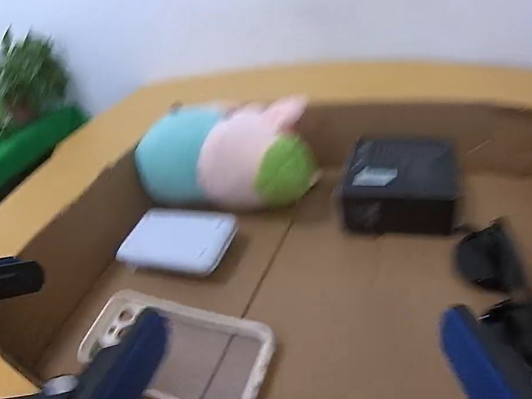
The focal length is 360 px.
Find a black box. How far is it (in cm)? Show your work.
Location: (400, 183)
Edge pixels: (339, 185), (457, 187)
Size in pixels = √((457 − 339)² + (187 − 185)²) = 118 px
True size ≈ 9.6 cm
Distance from the camera = focal length × true size / size in pixels = 360 × 9.6 / 118 = 29.3 cm
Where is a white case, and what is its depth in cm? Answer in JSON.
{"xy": [167, 240], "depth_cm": 29.9}
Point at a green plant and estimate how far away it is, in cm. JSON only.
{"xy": [29, 78], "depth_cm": 82.2}
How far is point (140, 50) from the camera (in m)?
0.886
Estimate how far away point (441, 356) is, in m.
0.203
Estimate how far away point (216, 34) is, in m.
0.816
